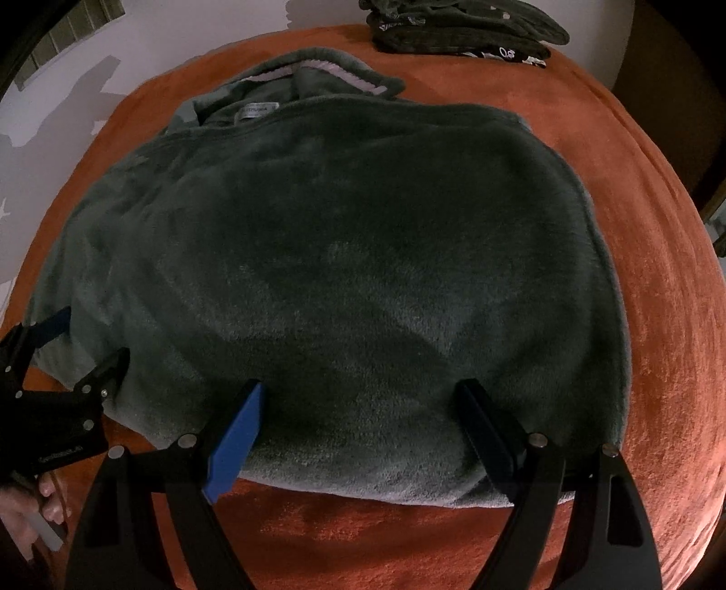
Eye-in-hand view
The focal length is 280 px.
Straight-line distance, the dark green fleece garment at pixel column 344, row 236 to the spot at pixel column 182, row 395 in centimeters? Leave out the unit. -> 11.3
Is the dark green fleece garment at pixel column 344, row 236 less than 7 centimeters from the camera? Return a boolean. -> False
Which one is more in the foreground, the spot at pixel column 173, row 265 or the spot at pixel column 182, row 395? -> spot at pixel column 182, row 395
